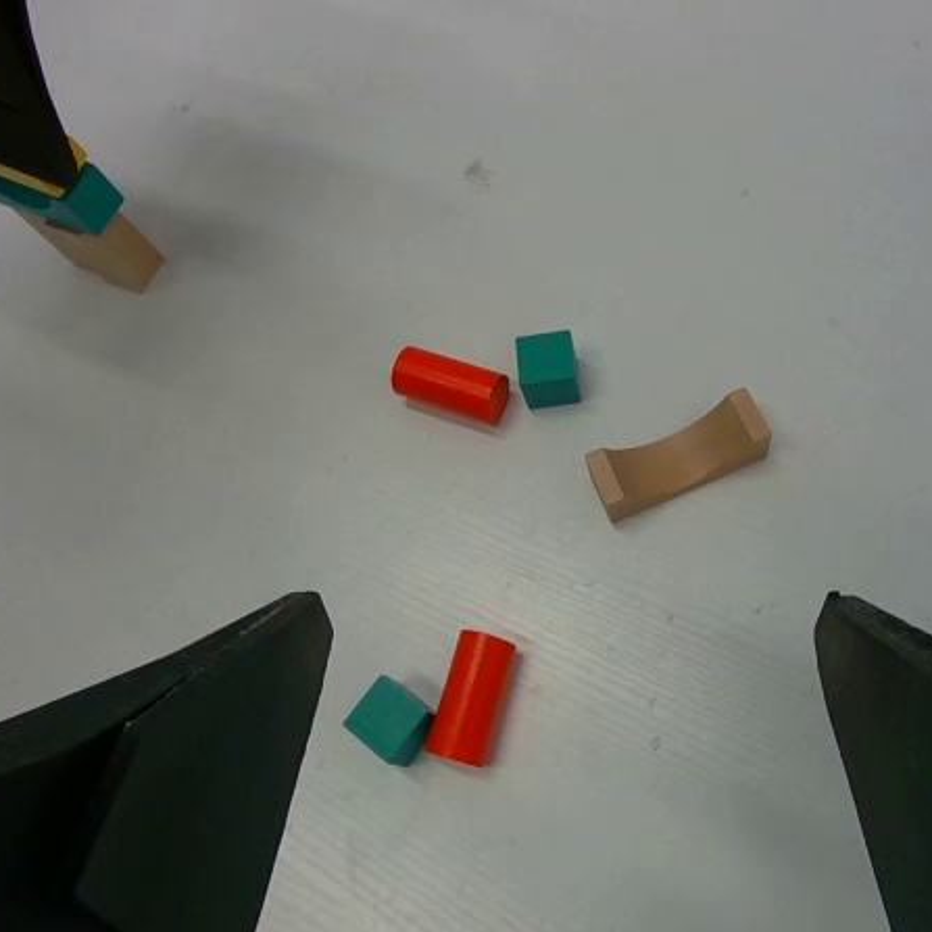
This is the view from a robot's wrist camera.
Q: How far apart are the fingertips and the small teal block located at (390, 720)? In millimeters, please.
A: Approximately 191 mm.
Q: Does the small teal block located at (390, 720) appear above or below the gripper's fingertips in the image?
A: Below.
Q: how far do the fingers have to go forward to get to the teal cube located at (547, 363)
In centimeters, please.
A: Approximately 19.9 cm.
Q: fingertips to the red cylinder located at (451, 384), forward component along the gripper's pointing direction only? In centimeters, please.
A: Approximately 19.4 cm.
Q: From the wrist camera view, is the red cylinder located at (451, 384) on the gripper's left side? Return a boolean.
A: True
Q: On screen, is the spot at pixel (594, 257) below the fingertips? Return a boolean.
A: False.
